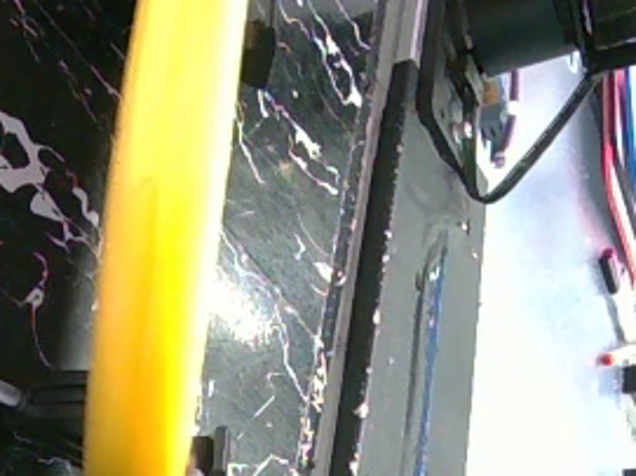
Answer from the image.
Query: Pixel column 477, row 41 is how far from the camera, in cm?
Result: Maybe 59.1 cm.
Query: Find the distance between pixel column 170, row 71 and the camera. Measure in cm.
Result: About 8.5 cm from the camera.
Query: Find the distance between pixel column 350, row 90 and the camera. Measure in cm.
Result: 46.7 cm or so.
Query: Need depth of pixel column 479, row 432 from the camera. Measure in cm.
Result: Roughly 53.9 cm from the viewpoint.
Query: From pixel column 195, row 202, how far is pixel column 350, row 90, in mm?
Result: It's about 389 mm.
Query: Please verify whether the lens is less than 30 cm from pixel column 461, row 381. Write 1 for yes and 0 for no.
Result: 0
